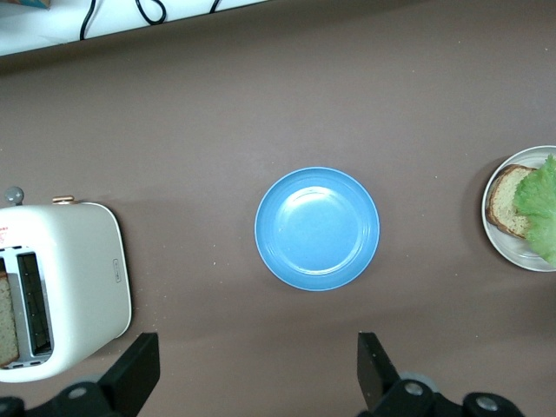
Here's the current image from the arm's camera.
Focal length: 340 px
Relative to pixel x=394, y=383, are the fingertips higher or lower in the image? higher
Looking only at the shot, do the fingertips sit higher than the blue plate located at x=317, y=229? no
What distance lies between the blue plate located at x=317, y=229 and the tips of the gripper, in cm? 39.7
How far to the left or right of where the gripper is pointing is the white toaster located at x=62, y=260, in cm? left 26.5
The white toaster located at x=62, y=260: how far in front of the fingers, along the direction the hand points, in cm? 25.5
